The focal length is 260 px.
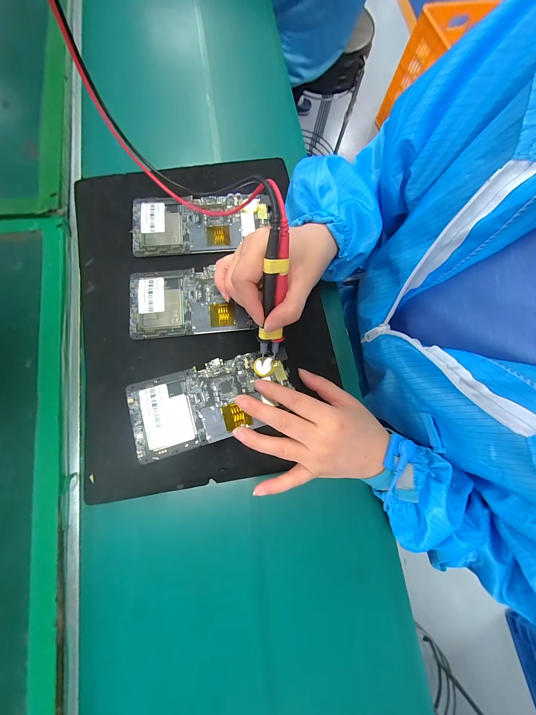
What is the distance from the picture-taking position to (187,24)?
0.556 metres

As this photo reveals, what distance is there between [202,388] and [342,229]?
0.647ft

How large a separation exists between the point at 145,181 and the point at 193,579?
0.652 m

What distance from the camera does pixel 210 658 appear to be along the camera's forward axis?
406mm

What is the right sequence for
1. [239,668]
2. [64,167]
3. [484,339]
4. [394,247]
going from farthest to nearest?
[239,668], [64,167], [394,247], [484,339]

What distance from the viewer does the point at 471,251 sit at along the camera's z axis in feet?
0.594

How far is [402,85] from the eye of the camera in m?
1.122

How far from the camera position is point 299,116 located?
102.8 cm

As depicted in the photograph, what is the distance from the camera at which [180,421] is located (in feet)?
0.784

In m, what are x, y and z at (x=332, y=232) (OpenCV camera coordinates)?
(0.059, -0.115, 0.237)

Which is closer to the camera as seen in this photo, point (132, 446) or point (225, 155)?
point (132, 446)

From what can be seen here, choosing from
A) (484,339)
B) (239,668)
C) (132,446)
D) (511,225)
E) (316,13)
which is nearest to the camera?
(511,225)

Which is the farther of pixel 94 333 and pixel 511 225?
pixel 94 333

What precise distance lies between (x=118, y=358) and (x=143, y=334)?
33 millimetres

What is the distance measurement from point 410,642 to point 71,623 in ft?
1.689

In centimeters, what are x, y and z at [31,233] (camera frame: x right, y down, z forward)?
(-26.2, -13.8, 28.7)

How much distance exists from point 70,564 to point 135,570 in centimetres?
32.0

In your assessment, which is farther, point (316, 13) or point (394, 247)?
point (316, 13)

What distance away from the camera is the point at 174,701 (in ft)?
1.166

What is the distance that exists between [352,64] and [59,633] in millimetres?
1247

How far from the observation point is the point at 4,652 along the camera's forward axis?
0.203 meters

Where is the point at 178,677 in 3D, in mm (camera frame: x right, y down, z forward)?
(-132, 470, 381)

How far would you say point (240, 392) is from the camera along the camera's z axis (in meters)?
0.253
